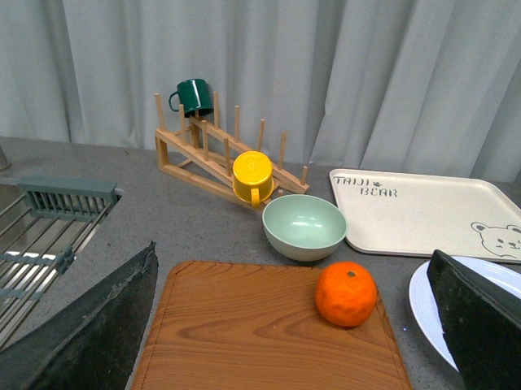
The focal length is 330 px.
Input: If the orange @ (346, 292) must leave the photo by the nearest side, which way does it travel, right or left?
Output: Right.
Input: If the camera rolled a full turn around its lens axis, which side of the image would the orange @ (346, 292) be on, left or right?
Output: Right.
